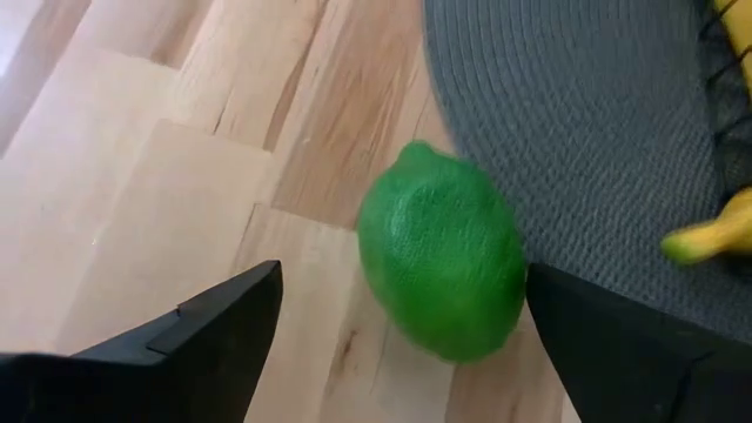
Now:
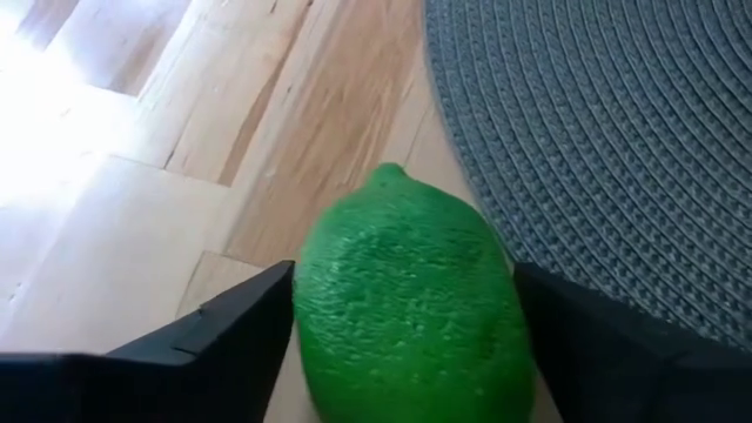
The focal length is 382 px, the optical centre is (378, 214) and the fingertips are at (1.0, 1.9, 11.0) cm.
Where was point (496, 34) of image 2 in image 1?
[480, 40]
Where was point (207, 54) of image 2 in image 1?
[241, 34]
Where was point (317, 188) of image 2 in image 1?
[346, 153]
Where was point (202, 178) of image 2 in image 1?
[248, 143]
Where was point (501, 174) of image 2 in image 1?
[484, 150]
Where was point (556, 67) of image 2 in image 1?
[523, 70]
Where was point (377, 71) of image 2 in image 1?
[388, 58]
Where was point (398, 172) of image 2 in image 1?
[427, 149]
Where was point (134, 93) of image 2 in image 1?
[177, 66]
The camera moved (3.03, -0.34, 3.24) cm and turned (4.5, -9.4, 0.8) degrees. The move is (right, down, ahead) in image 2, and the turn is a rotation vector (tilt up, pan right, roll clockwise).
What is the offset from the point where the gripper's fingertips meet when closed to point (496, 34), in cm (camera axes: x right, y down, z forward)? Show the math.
Same point in image 1: (480, 40)
Lens distortion: small
Corrected for the turn = (480, 40) rotated by (-4.5, 9.4, -0.8) degrees = (544, 64)
Parallax in x = 544 - 496 = 48 px
Pixels from centre = 544 - 378 = 166 px
Depth = (focal length * move right - pixels from centre * move ahead) / parallax = (382 * 3.03 - 166 * 3.24) / 48 = (1157.46 - 537.84) / 48 = 619.62 / 48 = 12.9 cm
Right of the camera = (x - centre x) * depth / focal length = (496 - 378) * 12.9 / 382 = 4.0 cm
Down from the camera = (y - centre y) * depth / focal length = (34 - 214) * 12.9 / 382 = -6.1 cm
From the fingertips = (right, down, depth) - fingertips = (4.0, -6.1, 12.9) - (1.0, 1.9, 11.0) = (3.0, -8.0, 1.9) cm
Would closing now pinch that exact spot? no
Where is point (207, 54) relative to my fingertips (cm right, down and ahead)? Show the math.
Same point in image 1: (241, 34)
Lens distortion: small
Corrected for the turn = (241, 34) rotated by (-4.5, 9.4, -0.8) degrees = (309, 78)
Parallax in x = 309 - 207 = 102 px
Pixels from centre = 309 - 378 = -69 px
Depth = (focal length * move right - pixels from centre * move ahead) / parallax = (382 * 3.03 - (-69) * 3.24) / 102 = (1157.46 - (-223.56)) / 102 = 1381.02 / 102 = 13.5 cm
Right of the camera = (x - centre x) * depth / focal length = (207 - 378) * 13.5 / 382 = -6.0 cm
Down from the camera = (y - centre y) * depth / focal length = (54 - 214) * 13.5 / 382 = -5.7 cm
From the fingertips = (right, down, depth) - fingertips = (-6.0, -5.7, 13.5) - (1.0, 1.9, 11.0) = (-7.0, -7.6, 2.5) cm
Would closing now pinch that exact spot? no
